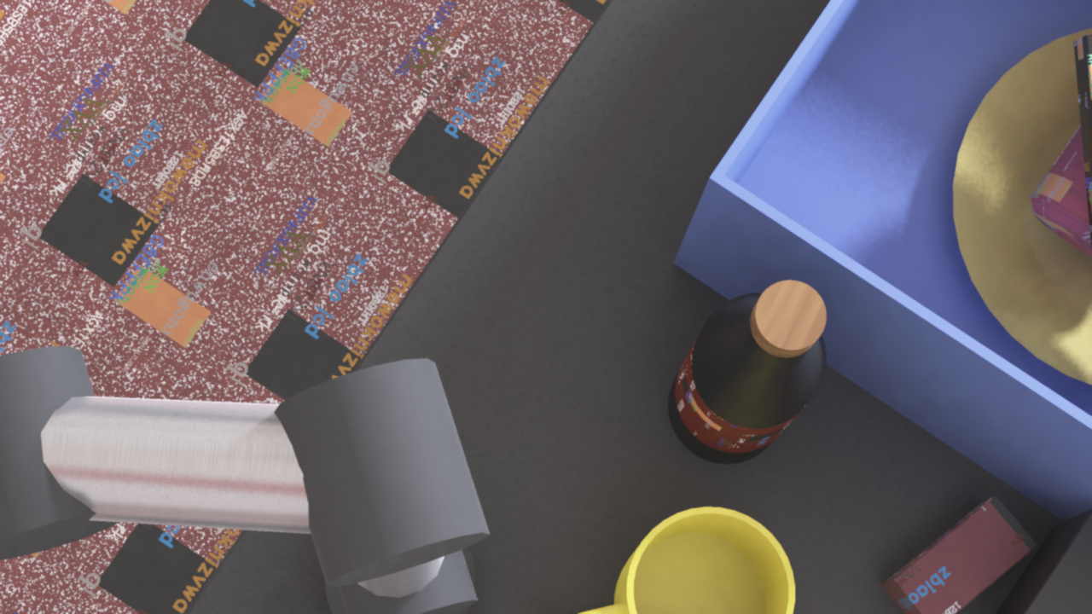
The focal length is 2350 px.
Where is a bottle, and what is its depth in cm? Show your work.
Pixel: (750, 373)
Endpoints: (703, 326), (799, 412)
Size in the image = sqrt((799 - 703)^2 + (412 - 326)^2) = 129 px
Physical size: about 5.8 cm
Depth = focal length * physical size / size in the image = 2350 * 5.8 / 129 = 105.7 cm
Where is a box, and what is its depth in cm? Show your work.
Pixel: (961, 561)
Endpoints: (938, 538), (981, 591)
Size in the image = sqrt((981 - 938)^2 + (591 - 538)^2) = 68 px
Physical size: about 3.4 cm
Depth = focal length * physical size / size in the image = 2350 * 3.4 / 68 = 117.5 cm
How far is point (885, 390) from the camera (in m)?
1.196
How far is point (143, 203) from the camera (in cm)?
218.1
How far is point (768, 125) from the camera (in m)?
1.156
